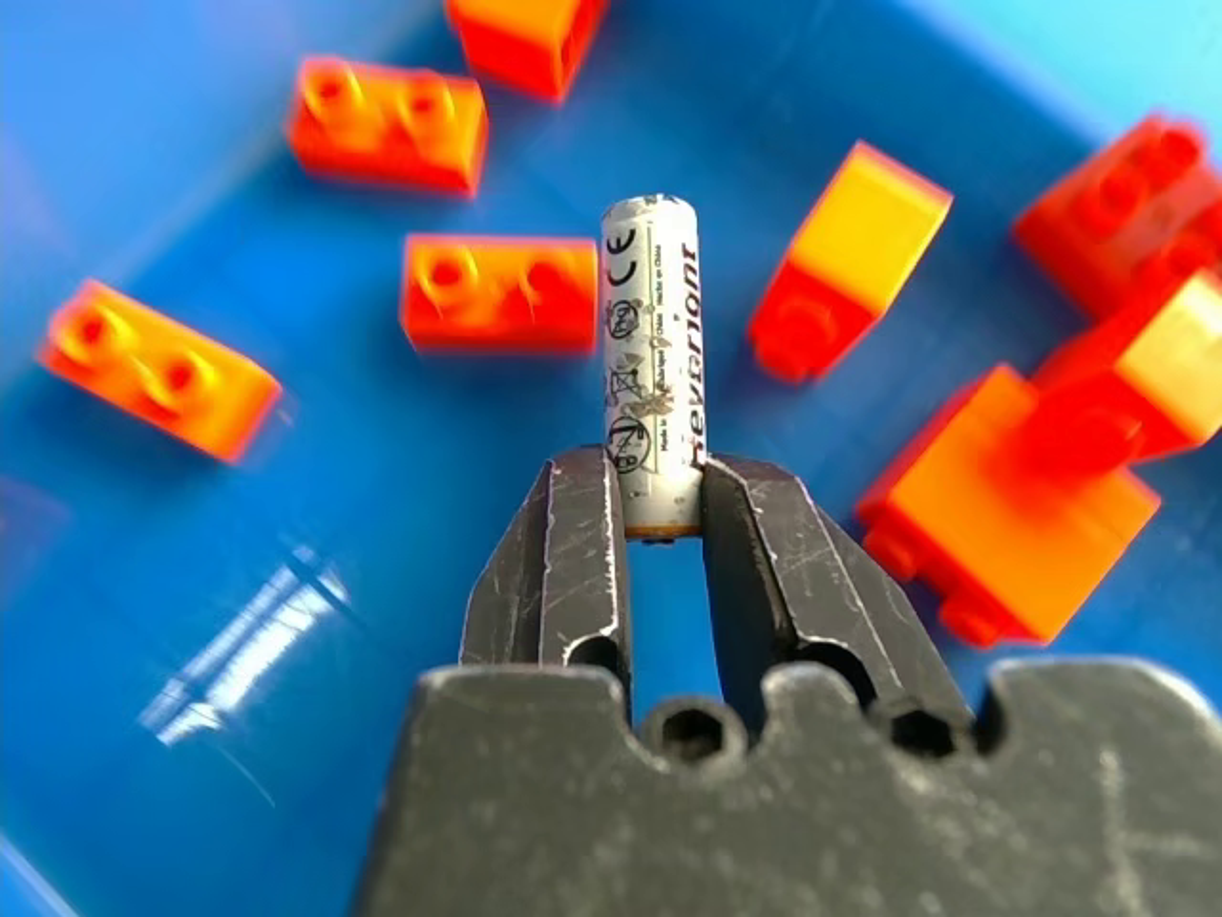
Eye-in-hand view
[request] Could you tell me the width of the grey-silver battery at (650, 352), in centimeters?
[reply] Around 1.4 centimeters across.
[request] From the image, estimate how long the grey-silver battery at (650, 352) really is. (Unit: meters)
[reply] I make the grey-silver battery at (650, 352) about 0.048 meters.
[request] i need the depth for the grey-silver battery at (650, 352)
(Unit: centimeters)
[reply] About 10.2 centimeters from the camera.
